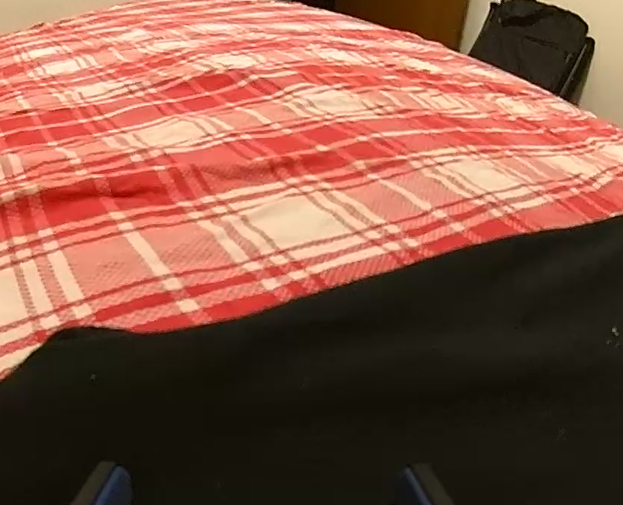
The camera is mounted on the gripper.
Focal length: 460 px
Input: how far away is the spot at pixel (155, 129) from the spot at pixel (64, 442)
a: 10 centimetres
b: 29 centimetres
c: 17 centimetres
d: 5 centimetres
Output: b
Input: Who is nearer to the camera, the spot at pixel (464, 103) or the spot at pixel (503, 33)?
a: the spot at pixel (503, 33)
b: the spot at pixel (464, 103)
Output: b
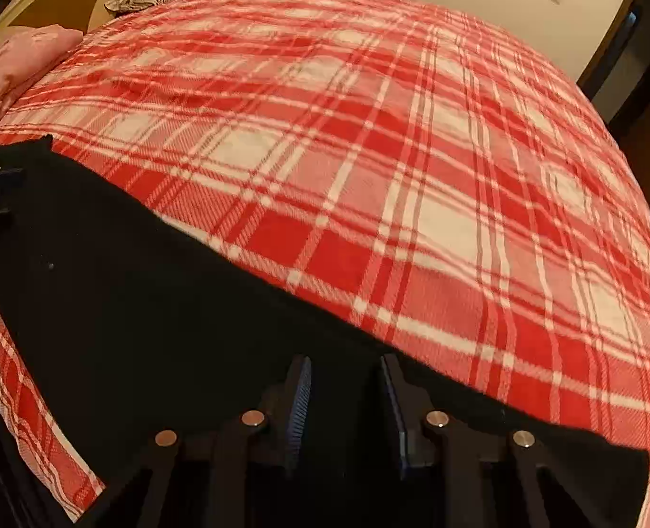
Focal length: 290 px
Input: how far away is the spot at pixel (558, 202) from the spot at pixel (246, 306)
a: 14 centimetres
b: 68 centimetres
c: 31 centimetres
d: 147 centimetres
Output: c
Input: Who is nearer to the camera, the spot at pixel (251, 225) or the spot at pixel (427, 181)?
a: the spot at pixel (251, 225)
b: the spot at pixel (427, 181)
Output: a
